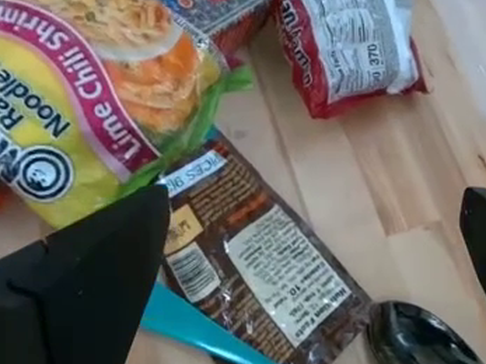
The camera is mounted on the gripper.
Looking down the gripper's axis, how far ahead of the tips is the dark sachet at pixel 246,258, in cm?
8.9 cm.
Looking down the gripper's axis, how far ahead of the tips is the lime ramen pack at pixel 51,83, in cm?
8.7 cm.
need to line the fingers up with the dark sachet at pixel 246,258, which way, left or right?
Left.
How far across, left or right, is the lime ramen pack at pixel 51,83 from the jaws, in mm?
103 mm left.
